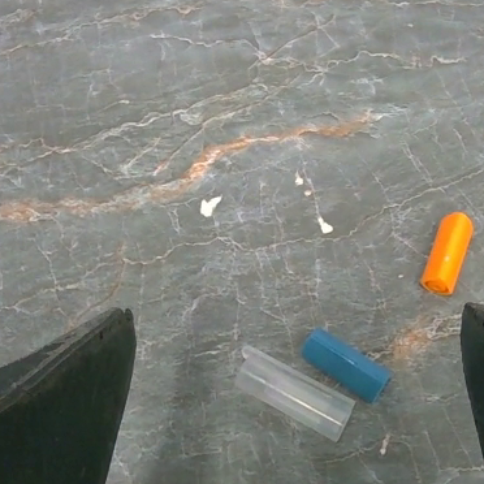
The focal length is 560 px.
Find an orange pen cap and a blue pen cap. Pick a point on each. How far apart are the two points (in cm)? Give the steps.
Orange pen cap: pixel (454, 232), depth ≈ 21.1 cm
Blue pen cap: pixel (331, 355), depth ≈ 19.0 cm
Difference across the image ≈ 6.4 cm
Depth difference = 21.1 − 19.0 = 2.1 cm
Total distance = √(difference across the image² + depth difference²) = √(6.4² + 2.1²) = 6.7 cm
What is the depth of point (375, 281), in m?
0.213
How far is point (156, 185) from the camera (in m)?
0.233
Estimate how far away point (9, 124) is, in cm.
24.7
